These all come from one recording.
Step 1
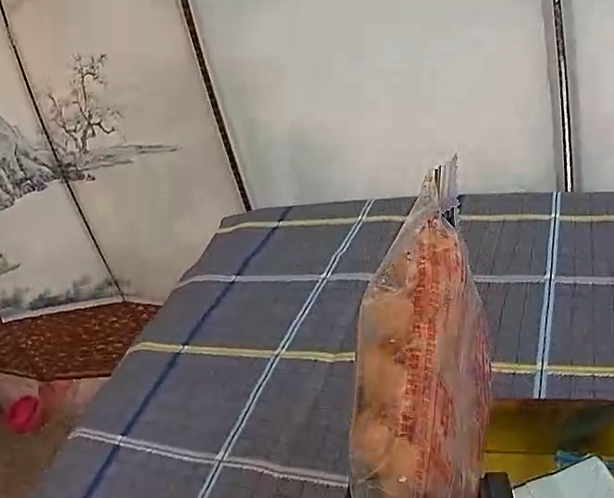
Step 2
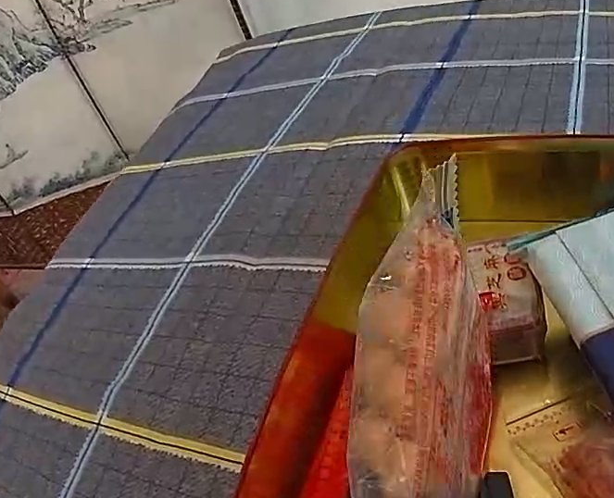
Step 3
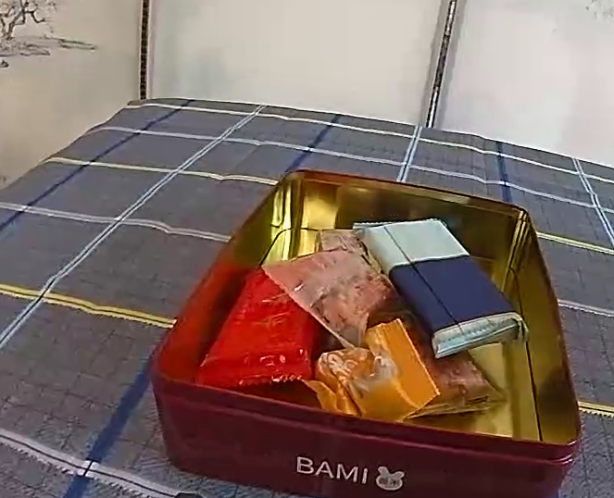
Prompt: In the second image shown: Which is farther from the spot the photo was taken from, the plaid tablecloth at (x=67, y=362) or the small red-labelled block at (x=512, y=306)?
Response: the plaid tablecloth

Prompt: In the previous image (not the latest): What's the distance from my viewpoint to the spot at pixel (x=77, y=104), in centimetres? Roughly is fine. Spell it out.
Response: one hundred seventeen centimetres

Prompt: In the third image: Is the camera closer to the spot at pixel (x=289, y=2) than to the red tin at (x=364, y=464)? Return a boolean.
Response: false

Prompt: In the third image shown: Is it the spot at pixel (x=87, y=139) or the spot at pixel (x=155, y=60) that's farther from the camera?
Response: the spot at pixel (x=155, y=60)

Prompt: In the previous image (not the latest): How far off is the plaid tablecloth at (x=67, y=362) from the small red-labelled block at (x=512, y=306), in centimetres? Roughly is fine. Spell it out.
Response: twenty-five centimetres

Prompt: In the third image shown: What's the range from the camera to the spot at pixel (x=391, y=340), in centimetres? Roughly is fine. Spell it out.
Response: twenty-seven centimetres

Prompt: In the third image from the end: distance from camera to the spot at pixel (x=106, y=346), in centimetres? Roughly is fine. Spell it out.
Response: one hundred forty-four centimetres

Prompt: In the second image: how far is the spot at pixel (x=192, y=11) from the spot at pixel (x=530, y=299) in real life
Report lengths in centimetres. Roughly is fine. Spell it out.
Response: eighty-two centimetres

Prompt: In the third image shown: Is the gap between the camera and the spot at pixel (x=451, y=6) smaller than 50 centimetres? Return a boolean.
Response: false

